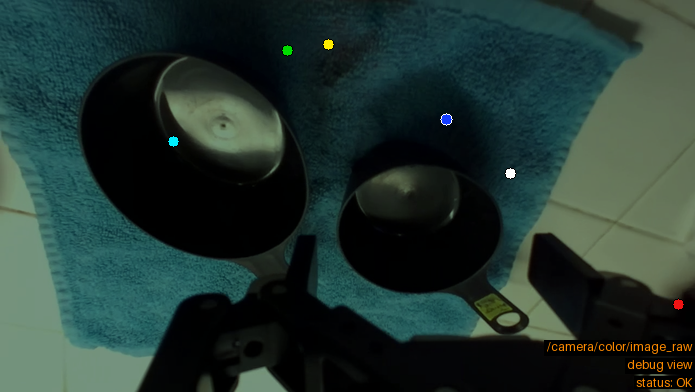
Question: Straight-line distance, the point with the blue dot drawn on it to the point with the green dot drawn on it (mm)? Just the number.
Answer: 85

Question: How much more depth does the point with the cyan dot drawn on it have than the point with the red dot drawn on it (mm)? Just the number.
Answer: 88

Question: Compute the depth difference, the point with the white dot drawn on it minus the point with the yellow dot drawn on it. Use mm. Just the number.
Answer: 44

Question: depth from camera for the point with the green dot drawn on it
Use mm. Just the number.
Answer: 180

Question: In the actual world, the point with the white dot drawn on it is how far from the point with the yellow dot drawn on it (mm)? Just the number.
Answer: 122

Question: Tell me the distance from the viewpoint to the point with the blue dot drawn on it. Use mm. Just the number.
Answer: 205

